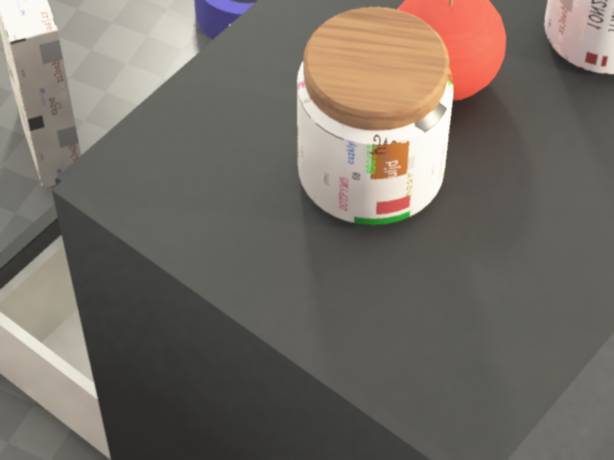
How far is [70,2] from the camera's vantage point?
153.2 cm

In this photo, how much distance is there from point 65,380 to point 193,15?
1.511 ft

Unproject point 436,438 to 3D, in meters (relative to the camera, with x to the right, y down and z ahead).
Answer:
(0.066, 0.107, 0.832)

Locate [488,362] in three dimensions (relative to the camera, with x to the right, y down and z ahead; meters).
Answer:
(0.096, 0.070, 0.858)

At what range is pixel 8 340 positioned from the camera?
1.219 meters

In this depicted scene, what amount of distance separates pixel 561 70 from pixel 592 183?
8.5 cm

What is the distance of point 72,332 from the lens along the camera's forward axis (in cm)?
131.0

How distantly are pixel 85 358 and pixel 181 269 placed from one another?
0.425m

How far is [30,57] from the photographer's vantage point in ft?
4.174

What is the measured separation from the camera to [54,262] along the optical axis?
1250mm

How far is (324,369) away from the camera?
0.855 m

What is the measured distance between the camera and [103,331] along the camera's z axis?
102.3 cm

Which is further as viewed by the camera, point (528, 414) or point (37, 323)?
point (37, 323)

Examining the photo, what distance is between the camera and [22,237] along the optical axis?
1.225 m

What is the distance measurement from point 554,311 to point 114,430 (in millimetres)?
392

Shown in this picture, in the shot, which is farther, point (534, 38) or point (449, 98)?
point (534, 38)
